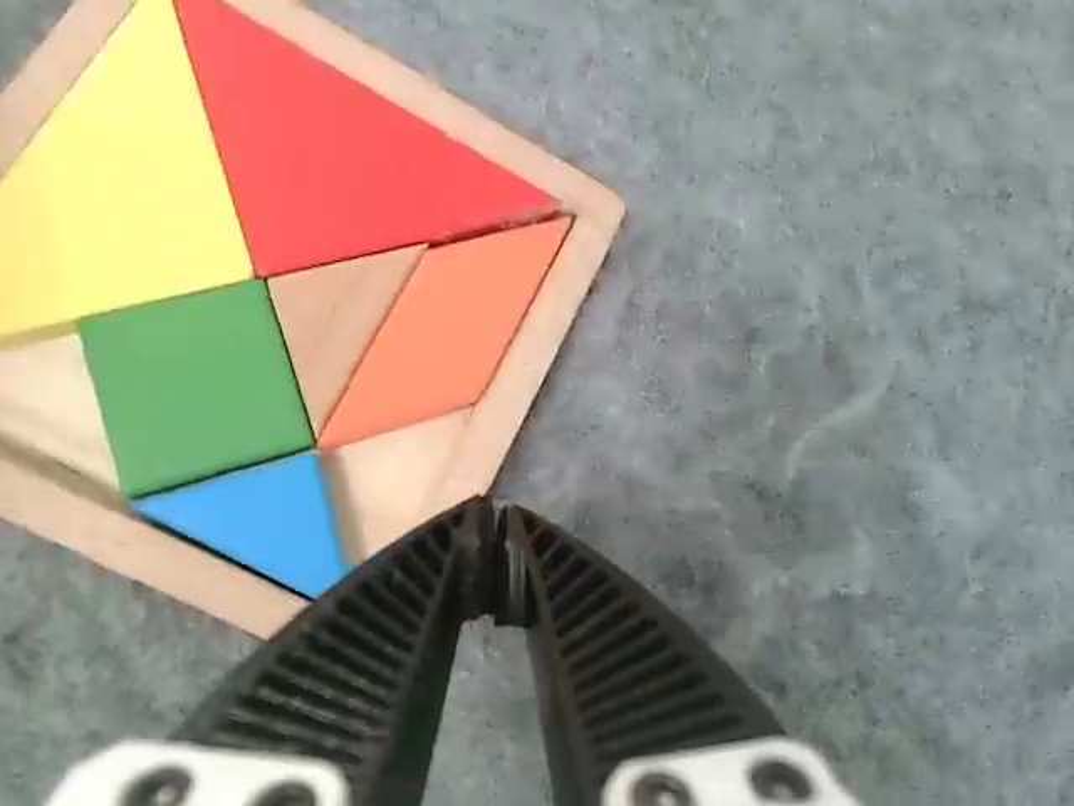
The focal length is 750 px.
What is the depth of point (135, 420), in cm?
14.6
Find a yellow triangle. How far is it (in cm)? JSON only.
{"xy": [118, 187], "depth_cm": 15.1}
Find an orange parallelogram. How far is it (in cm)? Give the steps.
Pixel: (455, 328)
Endpoints: (393, 304), (497, 365)
Span in the image = sqrt((497 - 393)^2 + (365 - 304)^2) = 121 px
True span ≈ 2.5 cm
Distance from the camera = focal length * true span / span in the image = 750 * 2.5 / 121 = 15.5 cm
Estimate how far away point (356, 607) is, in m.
0.099
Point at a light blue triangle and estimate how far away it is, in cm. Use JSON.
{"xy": [260, 523], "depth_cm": 14.9}
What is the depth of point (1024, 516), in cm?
20.1
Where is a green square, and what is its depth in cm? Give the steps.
Pixel: (193, 378)
Endpoints: (172, 300), (220, 473)
Span in the image = sqrt((220 - 172)^2 + (473 - 300)^2) = 180 px
True span ≈ 3.6 cm
Distance from the camera = focal length * true span / span in the image = 750 * 3.6 / 180 = 15.0 cm
